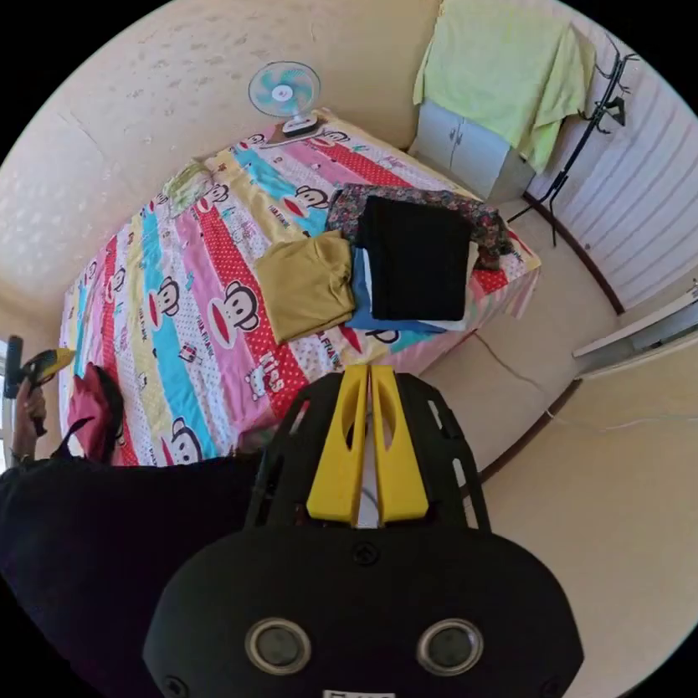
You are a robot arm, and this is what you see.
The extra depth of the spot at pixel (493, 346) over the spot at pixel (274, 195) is 37.7 cm.
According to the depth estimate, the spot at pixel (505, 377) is 107.5 cm from the camera.
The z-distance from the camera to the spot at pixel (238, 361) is 53.8 cm.
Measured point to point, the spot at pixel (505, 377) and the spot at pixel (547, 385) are 30.1 cm apart.
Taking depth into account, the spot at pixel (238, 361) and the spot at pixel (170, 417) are 25.1 cm apart.
